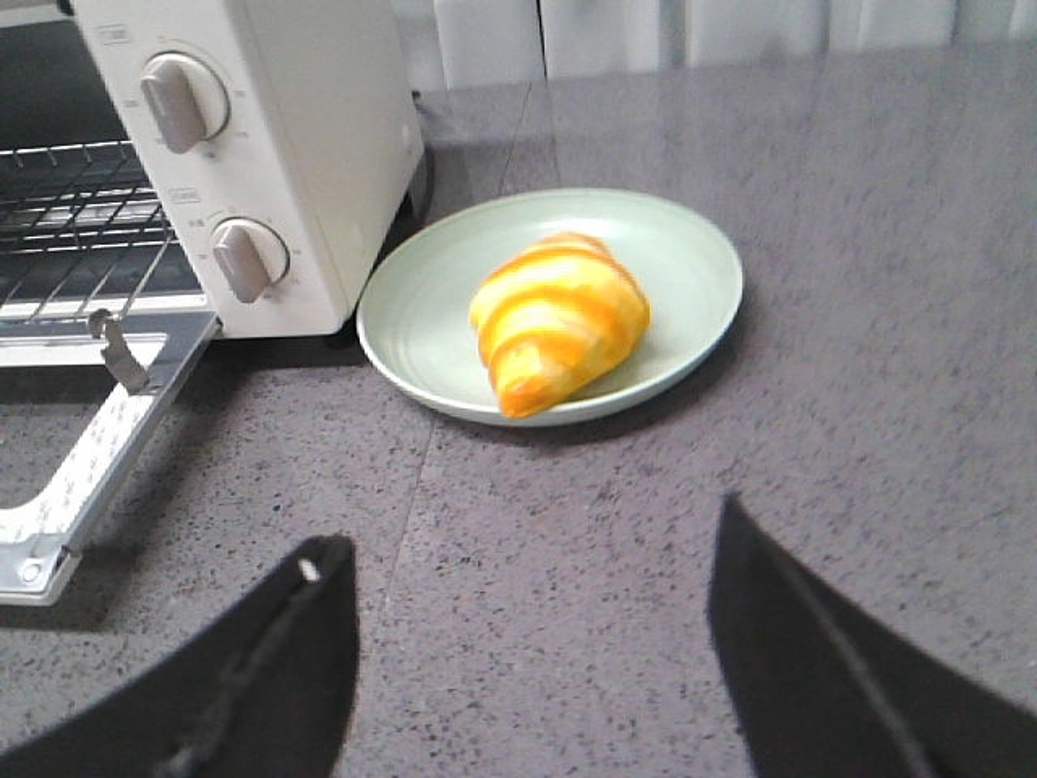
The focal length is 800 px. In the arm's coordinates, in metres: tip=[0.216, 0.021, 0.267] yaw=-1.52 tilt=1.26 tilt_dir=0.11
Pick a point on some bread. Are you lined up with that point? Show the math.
Bread: at (559, 315)
Spot straight below the gripper: below the image
Offset right in the image ≈ -0.002 m
Offset up in the image ≈ 0.206 m
Image right, in the arm's axes = (cos(yaw), sin(yaw)) = (cos(-1.52), sin(-1.52)) = (0.051, -0.999)
Image up, in the arm's axes = (-sin(yaw), cos(yaw)) = (0.999, 0.051)
Move = offset right × image right + offset up × image up = -0.002 × (0.051, -0.999) + 0.206 × (0.999, 0.051) = (0.206, 0.013) m
Target = tip + move = (0.216, 0.021) + (0.206, 0.013) = (0.422, 0.034) m
Distance to move = √(0.206² + 0.013²) = 0.206 m
Lined up (within 0.02 m)? 0.206 ≥ 0.02, so no
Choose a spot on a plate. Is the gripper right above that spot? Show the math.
Plate: at (415, 331)
Spot straight below the gripper: below the image
Offset right in the image ≈ -0.083 m
Offset up in the image ≈ 0.276 m
Image right, in the arm's axes = (cos(yaw), sin(yaw)) = (cos(-1.52), sin(-1.52)) = (0.051, -0.999)
Image up, in the arm's axes = (-sin(yaw), cos(yaw)) = (0.999, 0.051)
Move = offset right × image right + offset up × image up = -0.083 × (0.051, -0.999) + 0.276 × (0.999, 0.051) = (0.271, 0.097) m
Target = tip + move = (0.216, 0.021) + (0.271, 0.097) = (0.487, 0.118) m
Distance to move = √(0.271² + 0.097²) = 0.288 m
Lined up (within 0.02 m)? 0.288 ≥ 0.02, so no
